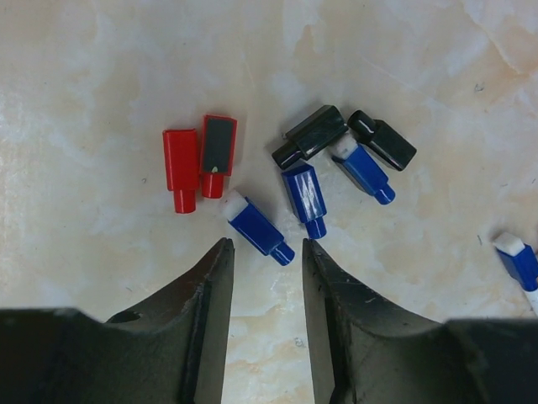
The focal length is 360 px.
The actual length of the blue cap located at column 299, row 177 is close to 0.034 m.
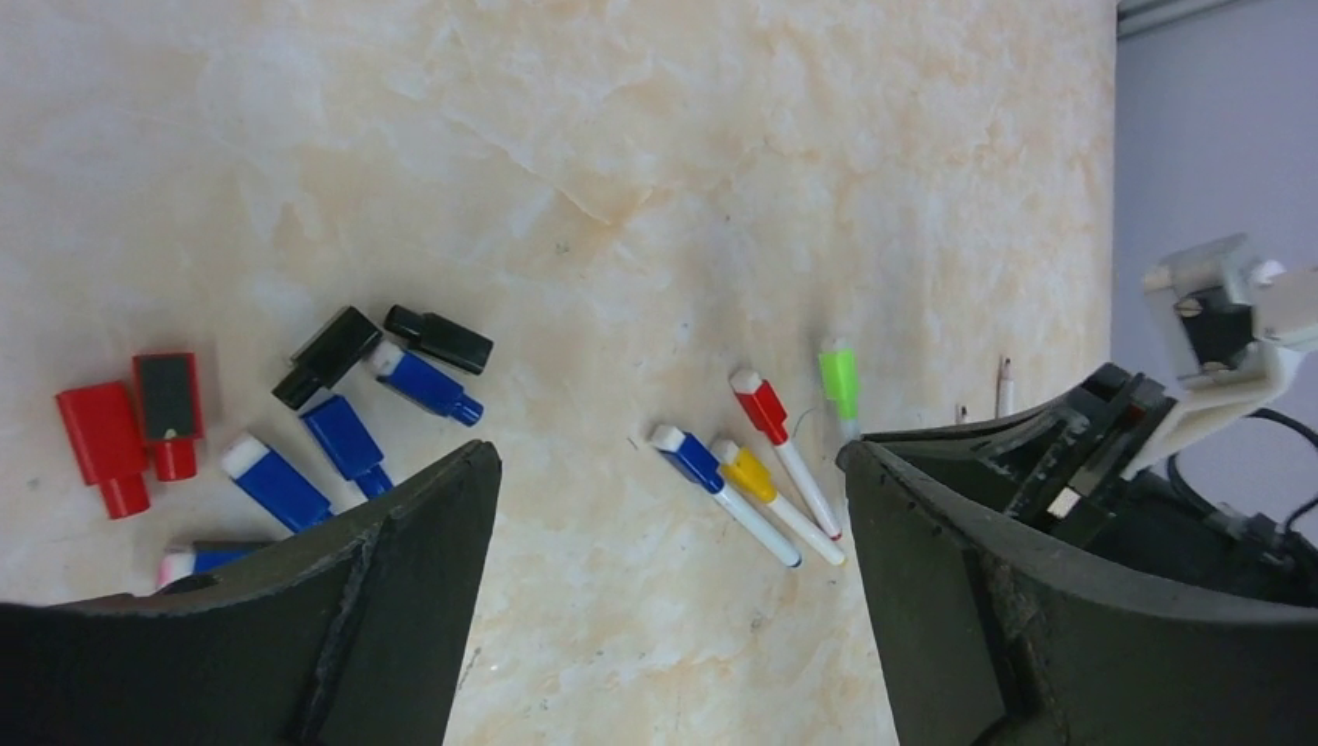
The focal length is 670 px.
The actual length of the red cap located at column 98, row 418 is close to 0.034 m.
